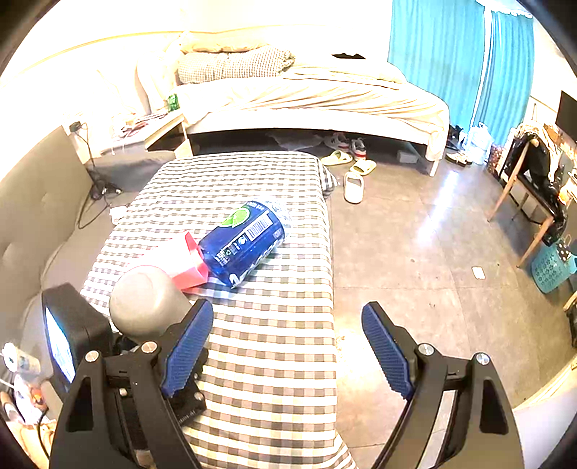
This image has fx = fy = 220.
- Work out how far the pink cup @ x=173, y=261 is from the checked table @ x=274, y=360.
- About 15.3 cm.
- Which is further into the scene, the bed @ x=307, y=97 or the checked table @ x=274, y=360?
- The bed.
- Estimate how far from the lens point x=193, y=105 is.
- About 122.0 cm.
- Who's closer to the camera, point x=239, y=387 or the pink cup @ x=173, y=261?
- Point x=239, y=387.
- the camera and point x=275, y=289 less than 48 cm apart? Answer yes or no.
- Yes.
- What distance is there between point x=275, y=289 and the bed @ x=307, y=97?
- About 131.4 cm.
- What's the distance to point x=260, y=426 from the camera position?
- About 15.9 cm.
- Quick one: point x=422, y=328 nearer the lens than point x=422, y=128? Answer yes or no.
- Yes.
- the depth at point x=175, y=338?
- About 7.6 cm.
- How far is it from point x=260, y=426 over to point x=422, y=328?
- About 77.6 cm.
